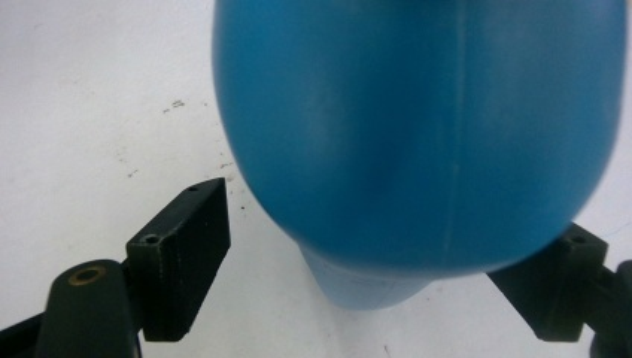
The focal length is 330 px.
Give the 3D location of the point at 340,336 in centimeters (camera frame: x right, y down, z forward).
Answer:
(1.3, 8.3, 17.1)

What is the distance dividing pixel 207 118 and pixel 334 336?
0.533ft

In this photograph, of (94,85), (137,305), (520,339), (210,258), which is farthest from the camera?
(94,85)

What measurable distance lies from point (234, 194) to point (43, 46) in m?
0.220

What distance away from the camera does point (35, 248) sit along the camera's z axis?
0.202 metres

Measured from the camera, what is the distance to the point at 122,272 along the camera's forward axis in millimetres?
66

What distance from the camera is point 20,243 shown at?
0.204 m

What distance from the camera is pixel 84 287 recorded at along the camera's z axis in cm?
6.0

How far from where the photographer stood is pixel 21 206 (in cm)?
21.3

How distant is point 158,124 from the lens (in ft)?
0.752

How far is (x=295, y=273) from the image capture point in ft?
0.604

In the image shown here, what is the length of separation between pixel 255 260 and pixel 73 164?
148mm

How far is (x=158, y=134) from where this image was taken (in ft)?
0.742

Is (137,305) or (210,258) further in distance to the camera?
(210,258)

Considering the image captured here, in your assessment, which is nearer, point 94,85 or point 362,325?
point 362,325

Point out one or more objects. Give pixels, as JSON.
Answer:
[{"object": "bottle", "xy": [416, 134]}]

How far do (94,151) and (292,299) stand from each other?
6.78 inches

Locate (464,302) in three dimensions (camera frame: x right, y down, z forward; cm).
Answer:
(8.0, 6.6, 17.2)
